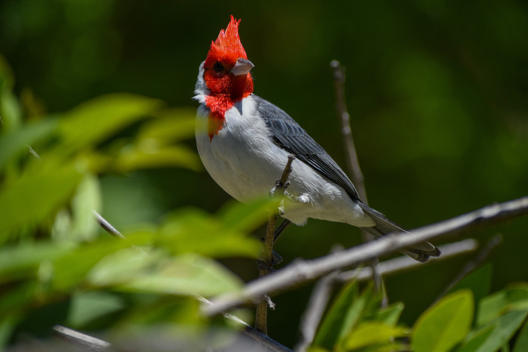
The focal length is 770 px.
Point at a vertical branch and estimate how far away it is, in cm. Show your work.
Position in the image: (352, 157)
Endpoints: (334, 60), (383, 304)
Size in pixels = √((383 - 334)² + (304 - 60)²) = 249 px
Physical size ≈ 12.3 cm
Distance from the camera = focal length × physical size / size in pixels = 770 × 12.3 / 249 = 38.0 cm
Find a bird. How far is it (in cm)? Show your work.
Position in the image: (266, 148)
Endpoints: (197, 78), (425, 261)
Size in pixels = √((425 - 197)² + (261 - 78)²) = 292 px
Physical size ≈ 16.0 cm
Distance from the camera = focal length × physical size / size in pixels = 770 × 16.0 / 292 = 42.2 cm
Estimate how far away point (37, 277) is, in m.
0.22
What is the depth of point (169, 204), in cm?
53.1
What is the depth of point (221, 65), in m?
0.42
